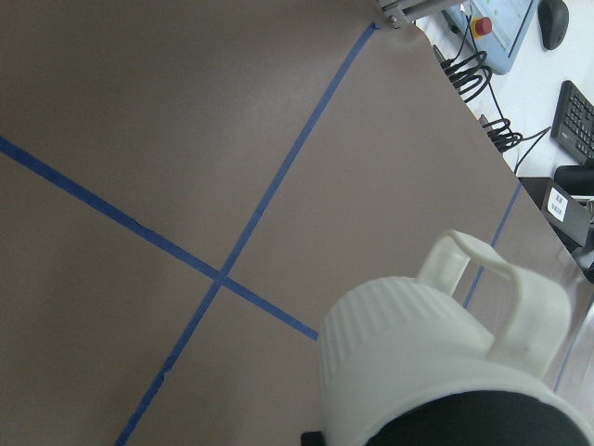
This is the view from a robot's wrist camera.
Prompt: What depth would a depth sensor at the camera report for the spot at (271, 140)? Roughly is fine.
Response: It's about 46 centimeters away.

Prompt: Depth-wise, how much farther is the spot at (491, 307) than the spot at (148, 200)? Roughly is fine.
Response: Roughly 33 centimeters farther from the camera.

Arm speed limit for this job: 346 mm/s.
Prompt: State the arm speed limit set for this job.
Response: 346 mm/s

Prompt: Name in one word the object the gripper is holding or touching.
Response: Mug

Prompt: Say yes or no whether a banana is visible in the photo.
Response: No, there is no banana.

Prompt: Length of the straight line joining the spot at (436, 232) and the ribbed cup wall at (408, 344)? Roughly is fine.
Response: It's about 49 centimeters.

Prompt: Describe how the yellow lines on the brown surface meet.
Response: The lines on the brown surface are blue, not yellow, and they cross each other.

